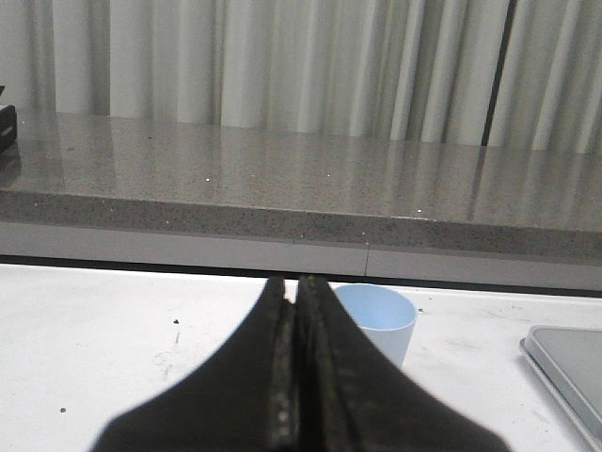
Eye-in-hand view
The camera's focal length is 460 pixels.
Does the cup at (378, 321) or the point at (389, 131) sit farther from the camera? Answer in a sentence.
From the camera's viewpoint, the farther of the cup at (378, 321) and the point at (389, 131) is the point at (389, 131).
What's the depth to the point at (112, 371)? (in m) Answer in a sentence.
The point at (112, 371) appears at a camera distance of 0.408 meters.
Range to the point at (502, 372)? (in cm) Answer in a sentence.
In camera coordinates, the point at (502, 372) has a depth of 45.2 centimeters.
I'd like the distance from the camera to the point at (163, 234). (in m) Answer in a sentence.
From the viewpoint of this photo, the point at (163, 234) is 0.585 meters away.
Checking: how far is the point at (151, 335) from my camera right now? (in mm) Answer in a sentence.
The point at (151, 335) has a depth from the camera of 464 millimeters.
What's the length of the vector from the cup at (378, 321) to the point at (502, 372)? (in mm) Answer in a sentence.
The real-world distance between the cup at (378, 321) and the point at (502, 372) is approximately 138 millimeters.
